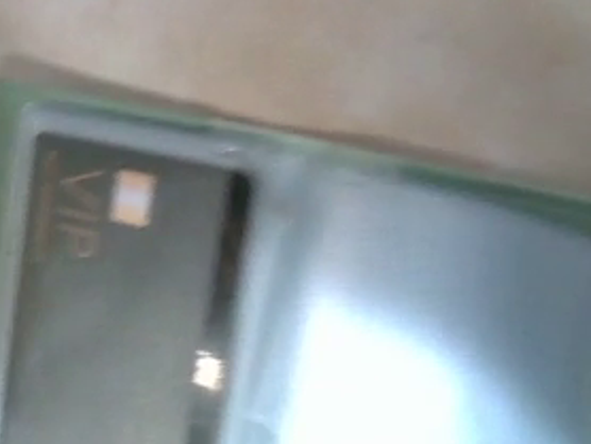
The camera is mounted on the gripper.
Q: Depth reading at the card holder at <343, 368> (meters)? Leave out the unit.
A: 0.163
Q: So how far is the card holder at <343, 368> from pixel <241, 171> (meters)? Leave out the unit.
A: 0.044
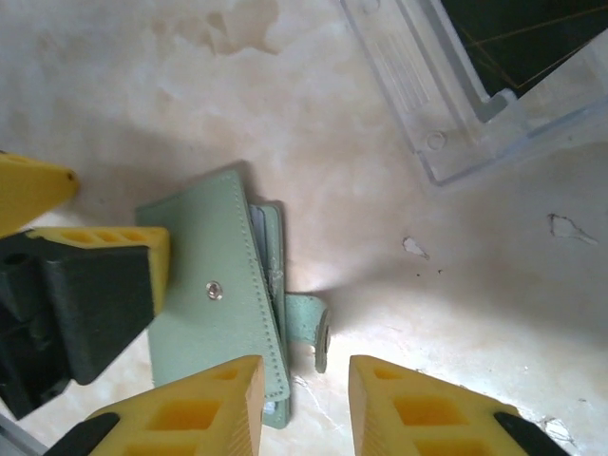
Q: Depth reading at the small metal stud at <216, 292> (meters)? Leave out the unit.
A: 0.173
Q: So how far is the small metal stud at <216, 292> from pixel <526, 153> (meters)? Leave out the unit.
A: 0.139
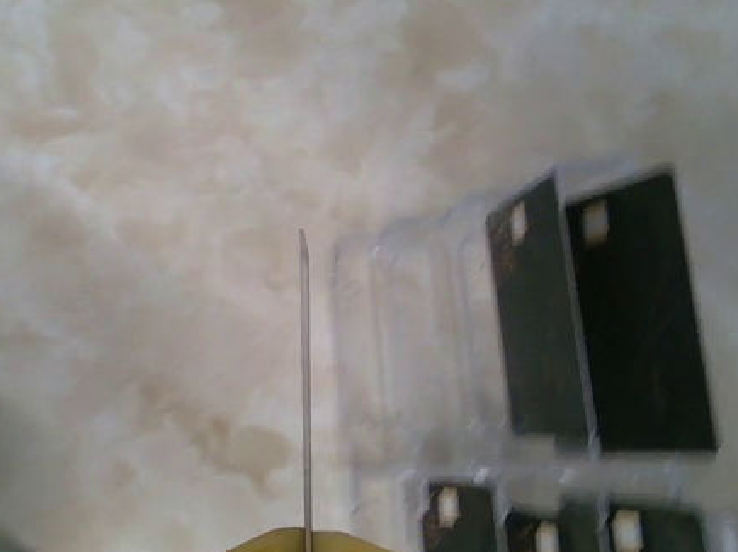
Q: Depth reading at pixel <482, 114> (meters)? Leave out the unit.
A: 0.328
Q: So how far is pixel <114, 11> from pixel <349, 396> (meters)? Leave out the unit.
A: 0.229
